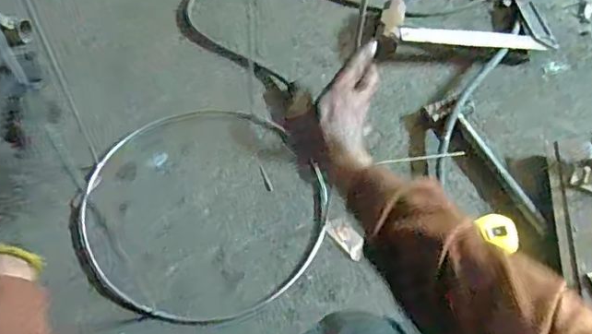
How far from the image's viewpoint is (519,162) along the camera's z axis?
0.99m

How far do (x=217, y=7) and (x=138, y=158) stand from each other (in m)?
0.44

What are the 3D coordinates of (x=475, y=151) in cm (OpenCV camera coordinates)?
(33.5, -2.9, 100.8)

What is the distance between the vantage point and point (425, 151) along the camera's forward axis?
101.5 cm

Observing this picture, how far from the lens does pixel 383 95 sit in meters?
1.11

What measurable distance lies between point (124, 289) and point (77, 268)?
8.7 centimetres

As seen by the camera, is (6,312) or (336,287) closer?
(6,312)

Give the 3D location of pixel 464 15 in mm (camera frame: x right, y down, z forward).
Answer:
(410, -370, 1304)

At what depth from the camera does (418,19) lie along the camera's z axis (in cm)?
129.5

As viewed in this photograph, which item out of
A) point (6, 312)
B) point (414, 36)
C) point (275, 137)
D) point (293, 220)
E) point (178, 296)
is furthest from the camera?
point (414, 36)

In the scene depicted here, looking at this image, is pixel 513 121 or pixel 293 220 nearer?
pixel 293 220

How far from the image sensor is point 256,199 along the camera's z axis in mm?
961

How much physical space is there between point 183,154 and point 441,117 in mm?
501

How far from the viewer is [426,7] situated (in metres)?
1.30

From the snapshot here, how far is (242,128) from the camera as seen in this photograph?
3.402 feet

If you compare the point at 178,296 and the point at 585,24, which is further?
the point at 585,24

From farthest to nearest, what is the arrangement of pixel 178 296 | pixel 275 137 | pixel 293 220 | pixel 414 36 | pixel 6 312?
1. pixel 414 36
2. pixel 275 137
3. pixel 293 220
4. pixel 178 296
5. pixel 6 312

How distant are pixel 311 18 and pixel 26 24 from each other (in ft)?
2.03

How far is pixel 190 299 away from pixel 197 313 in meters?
0.03

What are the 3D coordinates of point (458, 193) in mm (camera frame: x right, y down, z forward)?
(295, 47, 980)

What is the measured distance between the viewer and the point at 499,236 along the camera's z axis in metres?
0.90

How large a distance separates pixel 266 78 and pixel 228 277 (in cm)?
42.3

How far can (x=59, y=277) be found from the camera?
0.84 metres
